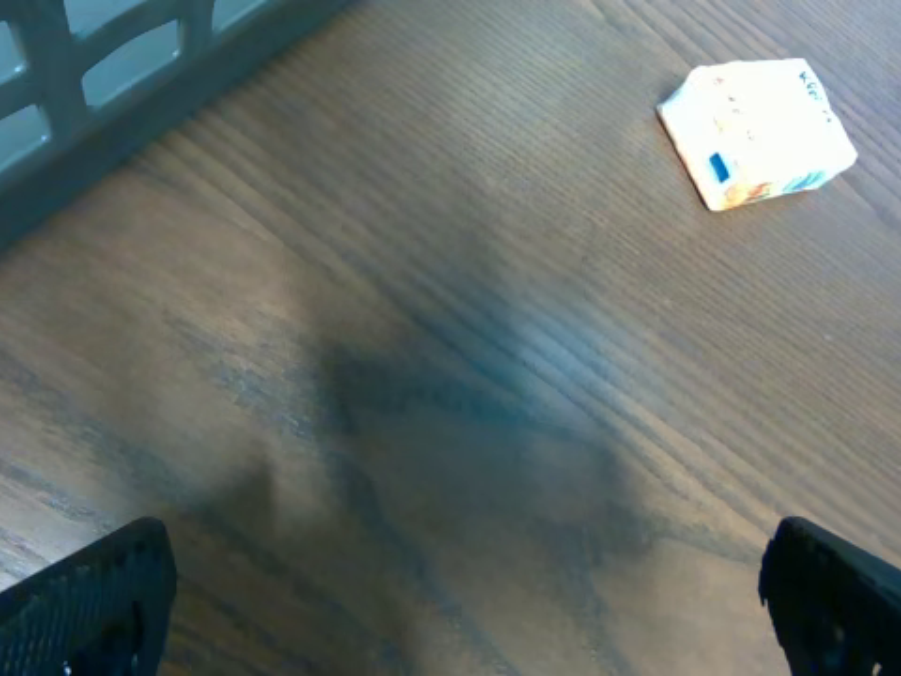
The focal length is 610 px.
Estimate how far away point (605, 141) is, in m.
0.237
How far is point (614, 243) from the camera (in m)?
0.222
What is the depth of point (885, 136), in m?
0.309
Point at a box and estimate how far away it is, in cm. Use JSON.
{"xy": [755, 130], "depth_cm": 23.6}
